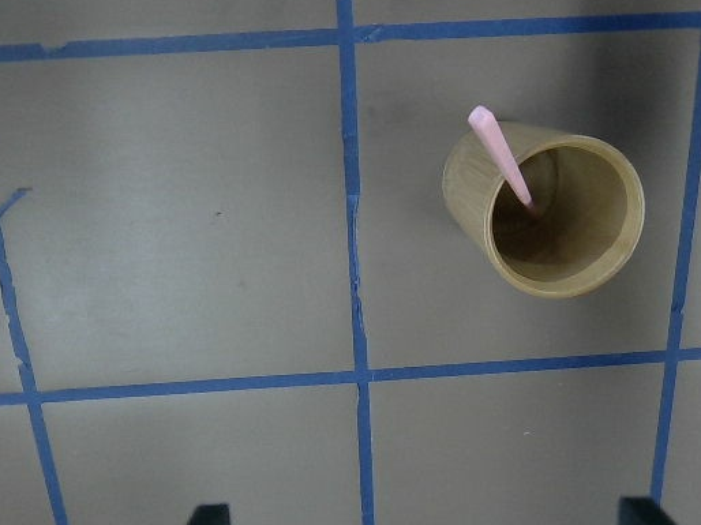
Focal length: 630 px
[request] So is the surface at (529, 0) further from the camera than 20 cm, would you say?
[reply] Yes
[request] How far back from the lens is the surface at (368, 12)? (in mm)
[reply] 402 mm
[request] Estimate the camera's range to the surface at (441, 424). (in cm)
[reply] 48.4 cm
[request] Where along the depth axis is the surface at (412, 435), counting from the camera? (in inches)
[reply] 19.2 in
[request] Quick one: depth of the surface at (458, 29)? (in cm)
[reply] 40.5 cm
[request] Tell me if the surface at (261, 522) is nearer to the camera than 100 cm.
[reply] Yes
